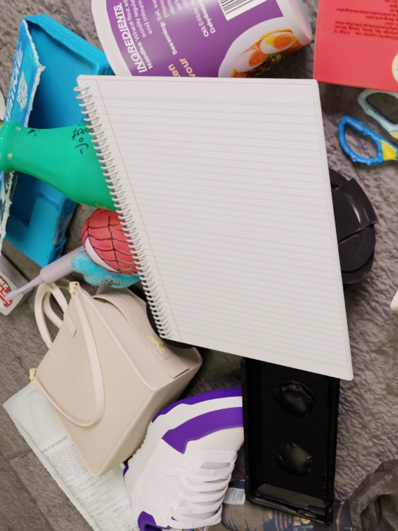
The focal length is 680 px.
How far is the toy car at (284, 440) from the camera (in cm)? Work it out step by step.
Edges: (291, 368), (283, 512)
Real span ≈ 13.6 cm
Apparent span = √((291 − 283)² + (512 − 368)²) = 144 px
Distance from the camera = focal length × real span ÷ apparent span = 680 × 13.6 ÷ 144 = 64.2 cm
